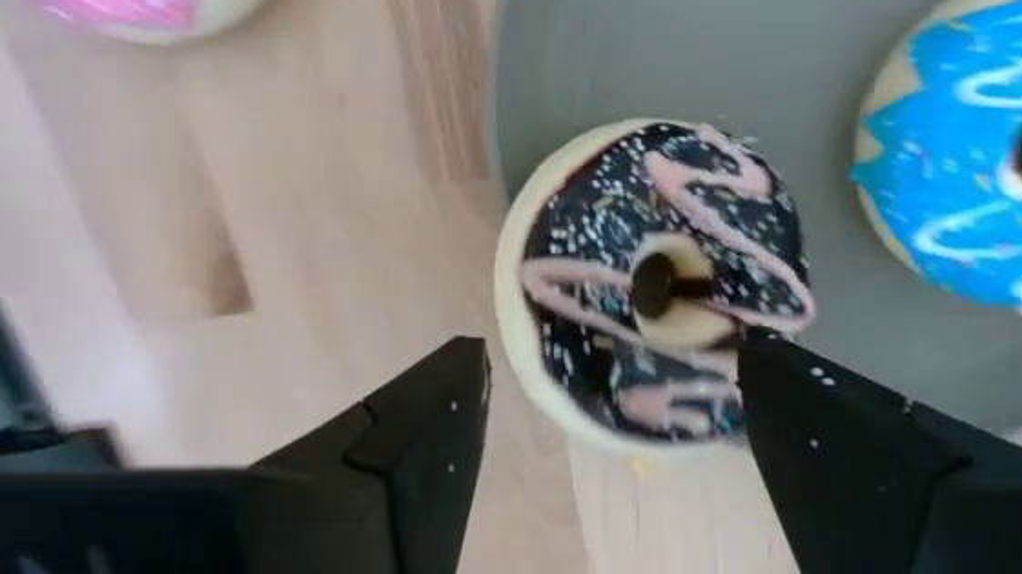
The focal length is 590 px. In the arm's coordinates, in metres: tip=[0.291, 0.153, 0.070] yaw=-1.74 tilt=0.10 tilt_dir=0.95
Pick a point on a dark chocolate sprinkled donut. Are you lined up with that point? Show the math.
Dark chocolate sprinkled donut: pixel (654, 283)
Spot straight below the gripper: (613, 317)
Offset right in the image: about 0.010 m
Offset up in the image: about 0.003 m
Image right, in the arm's axes = (cos(yaw), sin(yaw)) = (cos(-1.74), sin(-1.74)) = (-0.168, -0.986)
Image up, in the arm's axes = (-sin(yaw), cos(yaw)) = (0.986, -0.168)
Move = offset right * image right + offset up * image up = 0.010 * (-0.168, -0.986) + 0.003 * (0.986, -0.168) = (0.001, -0.010) m
Target = tip + move = (0.291, 0.153) + (0.001, -0.010) = (0.292, 0.143) m
Distance to move = sqrt(0.001^2 + (-0.010)^2) = 0.010 m
Lined up (within 0.02 m)? 0.010 < 0.02, so yes
